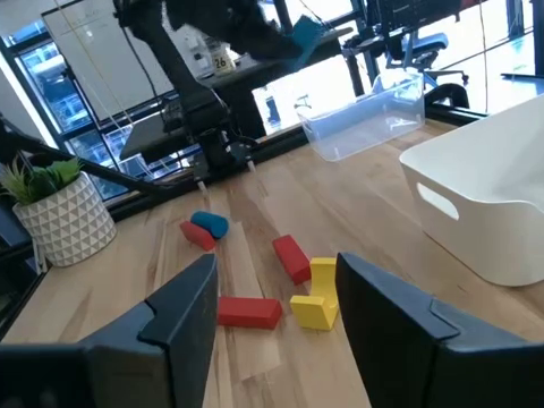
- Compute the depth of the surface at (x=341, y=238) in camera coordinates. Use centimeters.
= 42
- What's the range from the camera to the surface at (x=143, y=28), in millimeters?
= 655
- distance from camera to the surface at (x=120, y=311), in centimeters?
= 44
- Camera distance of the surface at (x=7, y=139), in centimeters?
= 63
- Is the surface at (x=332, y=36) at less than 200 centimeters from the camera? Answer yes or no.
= yes
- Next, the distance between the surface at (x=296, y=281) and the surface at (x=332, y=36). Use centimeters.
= 102
